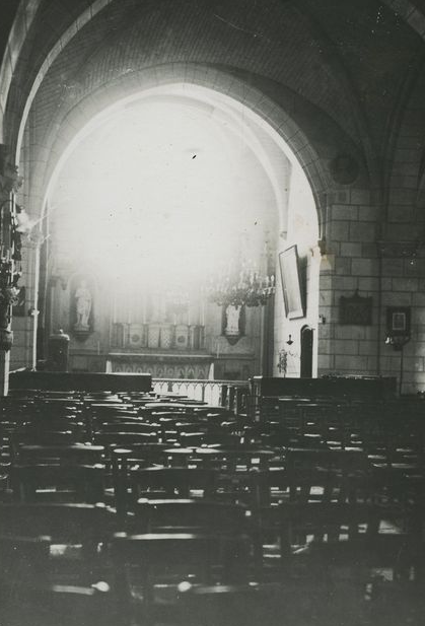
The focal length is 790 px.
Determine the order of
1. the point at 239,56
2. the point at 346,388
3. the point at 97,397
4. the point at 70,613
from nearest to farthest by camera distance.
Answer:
1. the point at 70,613
2. the point at 97,397
3. the point at 346,388
4. the point at 239,56

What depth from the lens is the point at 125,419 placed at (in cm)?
794

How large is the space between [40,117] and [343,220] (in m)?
7.87

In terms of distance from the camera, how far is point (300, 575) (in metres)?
3.66

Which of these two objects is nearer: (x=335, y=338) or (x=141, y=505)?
(x=141, y=505)

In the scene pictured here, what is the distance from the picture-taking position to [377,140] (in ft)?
64.8

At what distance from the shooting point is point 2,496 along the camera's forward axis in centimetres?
493

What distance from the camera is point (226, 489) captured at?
5.36 meters

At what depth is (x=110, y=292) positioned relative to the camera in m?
26.1

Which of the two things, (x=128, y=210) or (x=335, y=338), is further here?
(x=128, y=210)

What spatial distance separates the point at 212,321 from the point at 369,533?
22.9 metres

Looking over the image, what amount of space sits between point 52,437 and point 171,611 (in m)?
3.61

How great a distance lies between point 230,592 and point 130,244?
78.0 ft

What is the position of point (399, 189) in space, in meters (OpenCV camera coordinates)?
(4.68, -3.10, 19.86)

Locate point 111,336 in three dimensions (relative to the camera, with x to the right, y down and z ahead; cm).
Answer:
(-333, 77, 2597)

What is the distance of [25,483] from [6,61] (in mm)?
5709

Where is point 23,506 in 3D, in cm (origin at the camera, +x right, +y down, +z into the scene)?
(-89, 91, 372)

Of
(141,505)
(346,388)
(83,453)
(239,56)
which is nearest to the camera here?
(141,505)

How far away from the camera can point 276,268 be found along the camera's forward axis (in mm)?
26049

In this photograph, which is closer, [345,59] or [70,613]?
[70,613]

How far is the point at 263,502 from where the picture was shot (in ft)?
13.4

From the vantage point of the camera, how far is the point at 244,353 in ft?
86.7

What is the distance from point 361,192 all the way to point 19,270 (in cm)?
980
